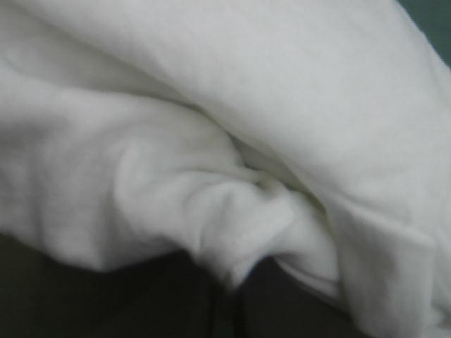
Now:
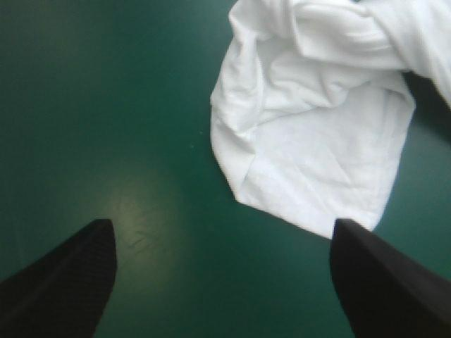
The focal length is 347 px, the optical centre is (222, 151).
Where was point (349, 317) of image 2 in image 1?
on the gripper
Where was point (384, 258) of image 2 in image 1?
on the gripper
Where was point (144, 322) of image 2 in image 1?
out of view
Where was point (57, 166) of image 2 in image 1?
out of view
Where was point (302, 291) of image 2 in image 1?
out of view
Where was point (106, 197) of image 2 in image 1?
out of view
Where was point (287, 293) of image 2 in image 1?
out of view
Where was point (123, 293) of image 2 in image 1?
out of view
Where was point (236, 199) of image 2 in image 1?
out of view
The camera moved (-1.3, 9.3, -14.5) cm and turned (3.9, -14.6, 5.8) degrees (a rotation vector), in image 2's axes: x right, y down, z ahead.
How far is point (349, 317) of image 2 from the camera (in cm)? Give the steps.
Match in image 1: it moves with the camera, so can't triangulate
Depth by eye ≈ 10.6 cm
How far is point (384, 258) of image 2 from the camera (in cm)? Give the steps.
Match in image 1: it moves with the camera, so can't triangulate
Depth by eye ≈ 8.9 cm
